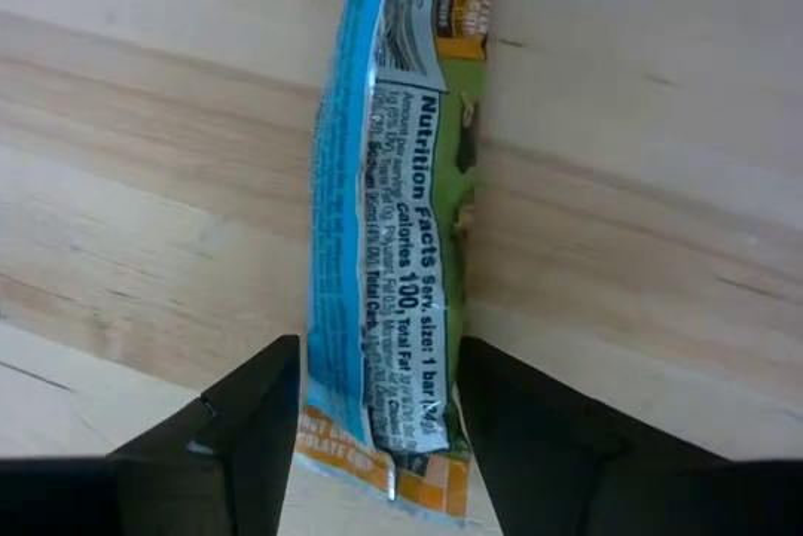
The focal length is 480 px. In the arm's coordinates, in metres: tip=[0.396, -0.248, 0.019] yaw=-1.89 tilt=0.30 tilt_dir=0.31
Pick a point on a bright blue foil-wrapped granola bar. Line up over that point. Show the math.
Bright blue foil-wrapped granola bar: pixel (387, 283)
Going straight down, the gripper lands at: (380, 356)
Error right in the image ≈ 0.004 m
Error up in the image ≈ 0.020 m
Image right, in the arm's axes = (cos(yaw), sin(yaw)) = (cos(-1.89), sin(-1.89)) = (-0.314, -0.949)
Image up, in the arm's axes = (-sin(yaw), cos(yaw)) = (0.949, -0.314)
Move = error right * image right + error up * image up = 0.004 * (-0.314, -0.949) + 0.020 * (0.949, -0.314) = (0.018, -0.010) m
Goal = tip + move = (0.396, -0.248) + (0.018, -0.010) = (0.414, -0.258) m
Length of the move = sqrt(0.018^2 + (-0.010)^2) = 0.021 m
Lined up before the move (within 0.02 m)? 0.021 >= 0.02, so no
